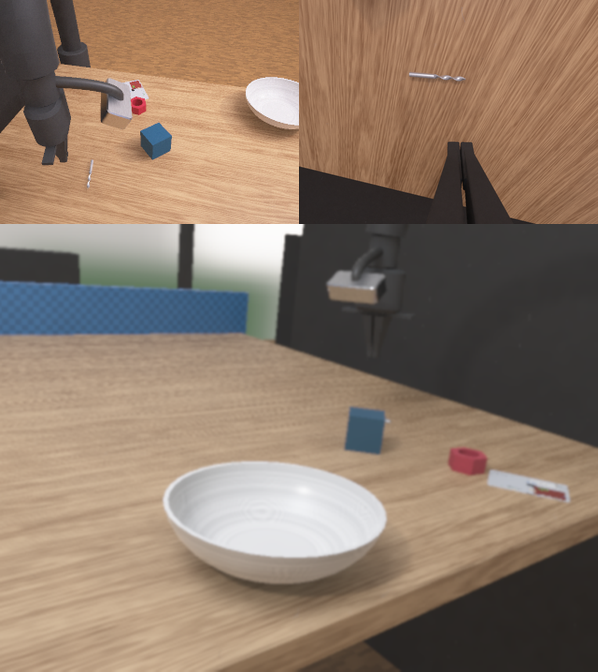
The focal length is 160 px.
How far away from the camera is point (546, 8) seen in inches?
5.58

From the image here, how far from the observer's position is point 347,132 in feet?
0.74

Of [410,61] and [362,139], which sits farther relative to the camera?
[362,139]

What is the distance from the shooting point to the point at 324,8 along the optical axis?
14.9cm

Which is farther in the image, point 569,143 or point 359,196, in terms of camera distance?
point 359,196

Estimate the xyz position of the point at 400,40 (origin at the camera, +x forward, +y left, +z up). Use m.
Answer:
(0.160, 0.049, 0.073)

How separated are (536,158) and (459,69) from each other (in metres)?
0.18

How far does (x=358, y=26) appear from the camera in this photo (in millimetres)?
156

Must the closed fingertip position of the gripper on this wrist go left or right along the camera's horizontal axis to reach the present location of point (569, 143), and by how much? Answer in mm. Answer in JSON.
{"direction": "right", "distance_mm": 157}

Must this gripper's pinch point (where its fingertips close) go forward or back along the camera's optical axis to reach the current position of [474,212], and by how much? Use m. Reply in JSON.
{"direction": "back", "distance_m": 0.052}

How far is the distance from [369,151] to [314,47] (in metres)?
0.15

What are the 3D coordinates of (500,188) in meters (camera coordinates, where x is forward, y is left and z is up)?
(0.272, -0.089, -0.131)

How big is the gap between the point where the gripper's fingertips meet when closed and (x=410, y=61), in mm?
108

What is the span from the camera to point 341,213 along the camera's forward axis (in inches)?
14.83

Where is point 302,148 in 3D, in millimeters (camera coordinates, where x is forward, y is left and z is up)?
(244, 226, -56)

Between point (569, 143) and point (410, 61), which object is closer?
point (410, 61)

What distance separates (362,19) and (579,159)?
1.064ft

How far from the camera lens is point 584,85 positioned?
0.575ft

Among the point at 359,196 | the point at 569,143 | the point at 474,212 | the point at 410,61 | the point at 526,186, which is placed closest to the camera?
the point at 474,212

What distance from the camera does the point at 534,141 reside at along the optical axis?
0.714 feet

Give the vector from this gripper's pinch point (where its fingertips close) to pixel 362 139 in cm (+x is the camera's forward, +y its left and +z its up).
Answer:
(11.3, 13.3, -1.4)

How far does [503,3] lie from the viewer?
0.14 m

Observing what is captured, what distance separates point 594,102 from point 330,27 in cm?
29.9

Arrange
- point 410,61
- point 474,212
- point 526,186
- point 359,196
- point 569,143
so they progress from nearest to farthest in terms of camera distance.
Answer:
point 474,212 → point 410,61 → point 569,143 → point 526,186 → point 359,196

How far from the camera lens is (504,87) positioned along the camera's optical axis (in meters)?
0.18

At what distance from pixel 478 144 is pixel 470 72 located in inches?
4.14

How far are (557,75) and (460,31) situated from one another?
0.11m
